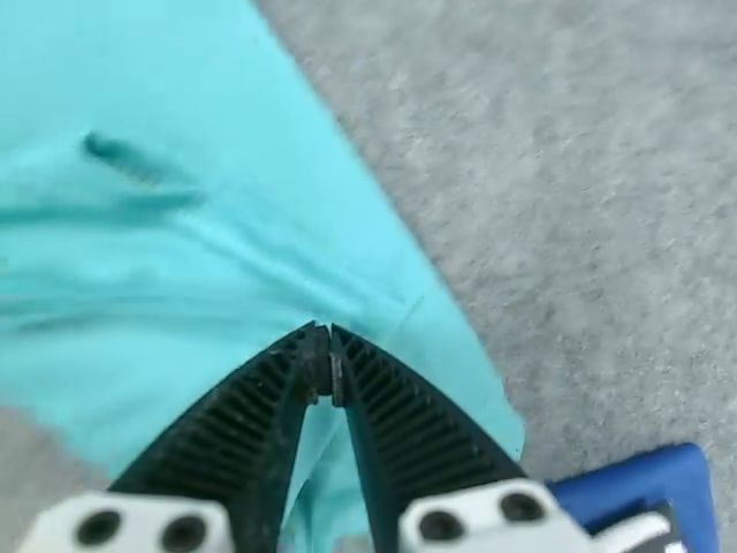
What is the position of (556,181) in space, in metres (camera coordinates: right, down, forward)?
(0.066, -0.030, 0.179)

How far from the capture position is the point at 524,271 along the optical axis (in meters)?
0.186

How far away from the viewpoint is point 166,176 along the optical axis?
149 mm

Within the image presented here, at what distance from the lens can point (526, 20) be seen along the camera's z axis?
0.163 metres

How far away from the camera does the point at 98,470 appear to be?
169 millimetres

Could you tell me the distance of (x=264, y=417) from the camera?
0.325 feet

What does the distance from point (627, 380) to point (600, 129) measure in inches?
3.90

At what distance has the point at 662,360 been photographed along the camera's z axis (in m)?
0.209

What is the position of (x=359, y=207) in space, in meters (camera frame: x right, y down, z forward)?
(-0.001, -0.019, 0.166)

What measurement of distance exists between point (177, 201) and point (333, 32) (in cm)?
6.7

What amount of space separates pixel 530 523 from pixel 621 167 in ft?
0.477

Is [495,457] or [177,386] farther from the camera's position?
[177,386]

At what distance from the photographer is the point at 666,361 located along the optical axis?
209 millimetres

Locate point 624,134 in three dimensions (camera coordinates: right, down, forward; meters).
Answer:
(0.090, -0.046, 0.180)

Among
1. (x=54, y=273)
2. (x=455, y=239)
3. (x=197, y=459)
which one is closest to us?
(x=197, y=459)

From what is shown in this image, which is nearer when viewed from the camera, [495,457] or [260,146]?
[495,457]

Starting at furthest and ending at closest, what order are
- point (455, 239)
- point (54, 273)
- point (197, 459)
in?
point (455, 239)
point (54, 273)
point (197, 459)

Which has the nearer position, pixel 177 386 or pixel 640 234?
pixel 177 386

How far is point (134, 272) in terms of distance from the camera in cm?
14.9

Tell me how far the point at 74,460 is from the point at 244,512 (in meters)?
0.119

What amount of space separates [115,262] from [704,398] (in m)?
0.230

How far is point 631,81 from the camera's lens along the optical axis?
17.5 centimetres

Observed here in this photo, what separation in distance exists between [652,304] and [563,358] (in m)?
0.040
